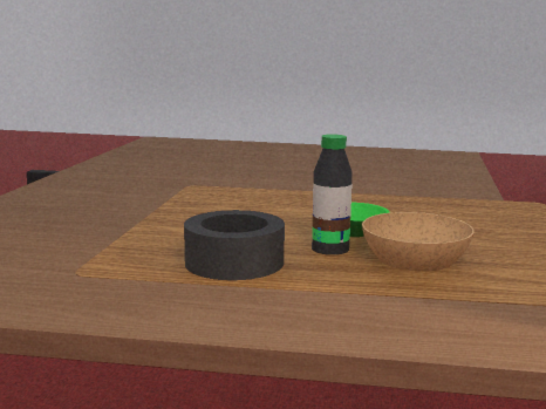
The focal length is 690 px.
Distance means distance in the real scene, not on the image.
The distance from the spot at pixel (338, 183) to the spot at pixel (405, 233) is 12.7 centimeters.
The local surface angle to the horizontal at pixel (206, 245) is 90°.
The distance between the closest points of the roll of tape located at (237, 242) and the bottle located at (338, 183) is 4.6 centimeters.
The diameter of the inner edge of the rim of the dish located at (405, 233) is 12.8 centimeters.
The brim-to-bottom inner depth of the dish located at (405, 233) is 3.1 centimeters.
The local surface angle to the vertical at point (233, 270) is 0°.
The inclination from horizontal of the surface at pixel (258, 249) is 90°.
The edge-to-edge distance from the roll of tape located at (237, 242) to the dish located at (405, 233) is 9.3 centimeters.
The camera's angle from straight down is 75°.
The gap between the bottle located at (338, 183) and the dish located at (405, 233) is 1.7 centimeters.
